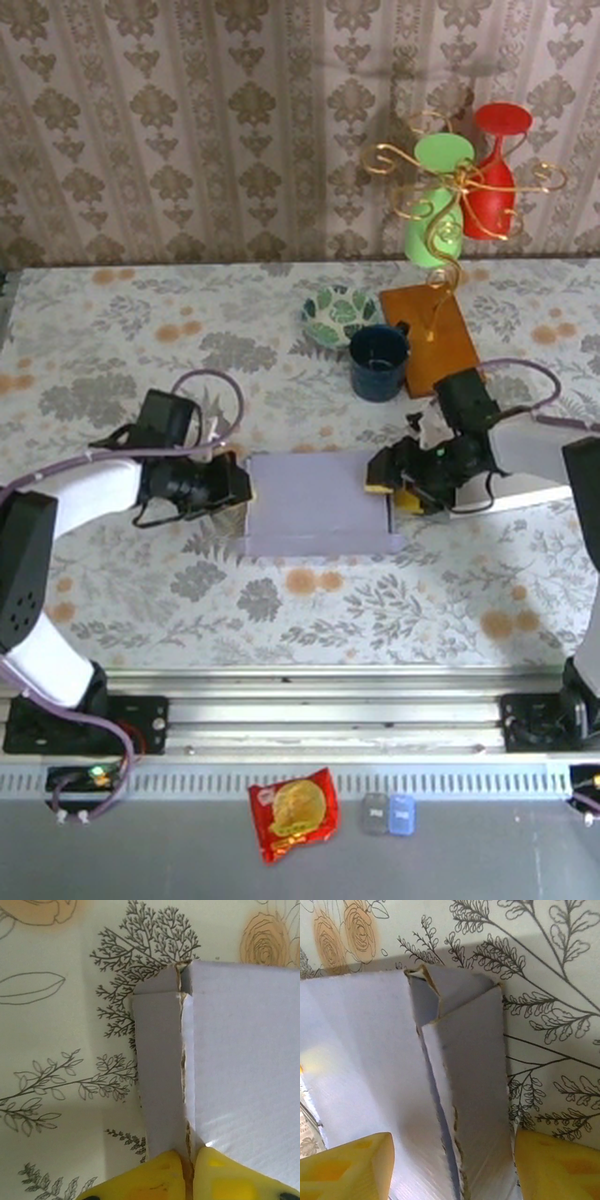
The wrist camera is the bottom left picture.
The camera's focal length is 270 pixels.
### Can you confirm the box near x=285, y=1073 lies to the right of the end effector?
Yes.

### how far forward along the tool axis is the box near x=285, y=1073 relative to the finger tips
1.4 in.

